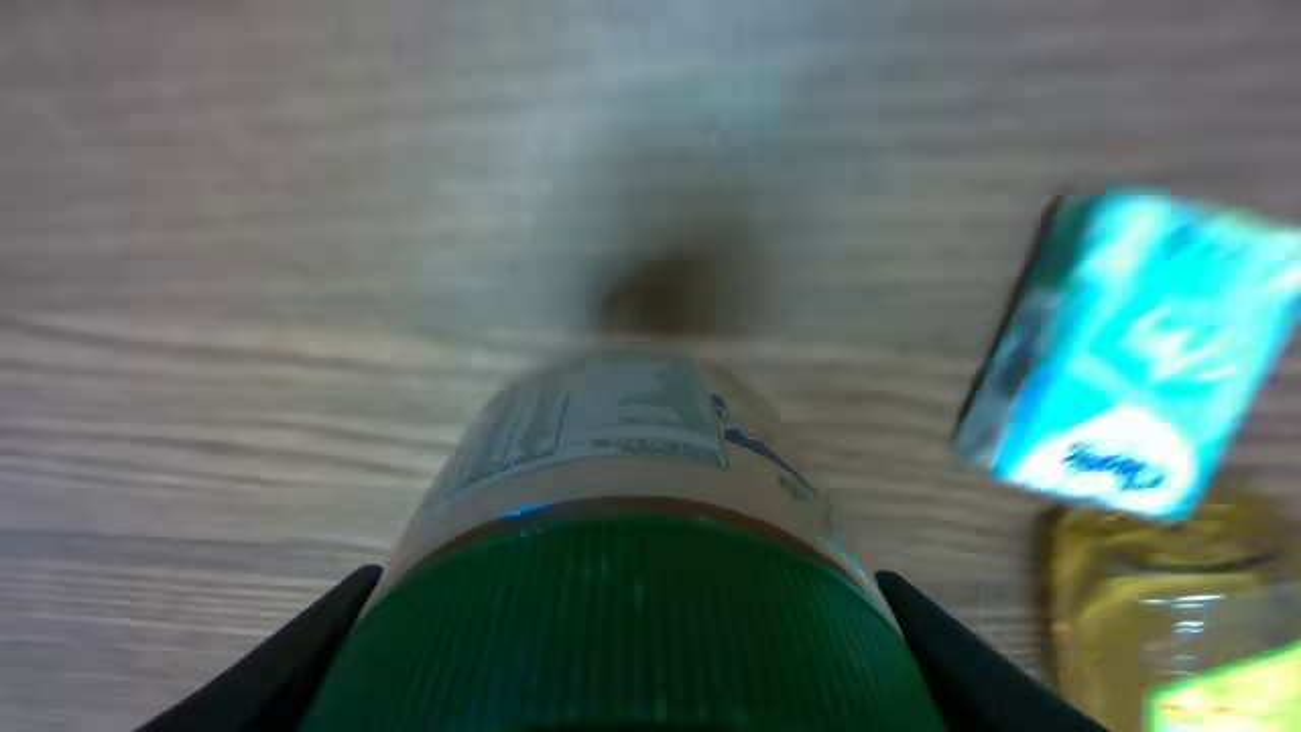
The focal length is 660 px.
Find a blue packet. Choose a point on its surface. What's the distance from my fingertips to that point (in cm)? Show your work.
Where the fingertips would meet: at (643, 605), depth: about 9.5 cm
Blue packet: at (1153, 312), depth: about 15.2 cm
Ahead = object depth - fingertip depth = 15.2 - 9.5 = 5.7 cm
Right of the fingertips: about 11.9 cm
Down from the fingertips: about -4.7 cm
Total distance = sqrt(ahead^2 + right^2 + down^2) = sqrt(5.7^2 + 11.9^2 + (-4.7)^2) = 14.0 cm
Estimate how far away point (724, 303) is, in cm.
18.3
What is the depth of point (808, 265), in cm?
17.9
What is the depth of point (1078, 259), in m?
0.156
